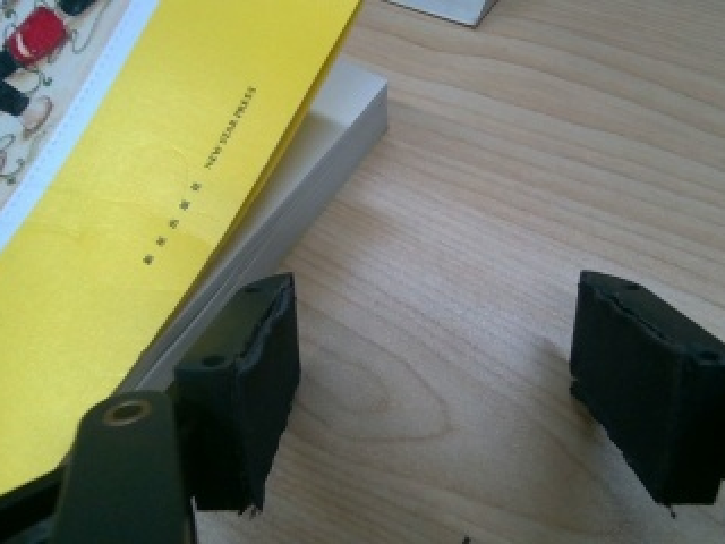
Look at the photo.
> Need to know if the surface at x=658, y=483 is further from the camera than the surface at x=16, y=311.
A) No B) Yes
A
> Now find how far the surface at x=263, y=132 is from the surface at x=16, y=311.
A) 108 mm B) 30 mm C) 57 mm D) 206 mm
C
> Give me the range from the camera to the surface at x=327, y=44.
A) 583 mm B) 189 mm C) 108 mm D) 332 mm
C
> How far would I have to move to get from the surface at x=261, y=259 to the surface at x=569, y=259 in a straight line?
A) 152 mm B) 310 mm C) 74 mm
C
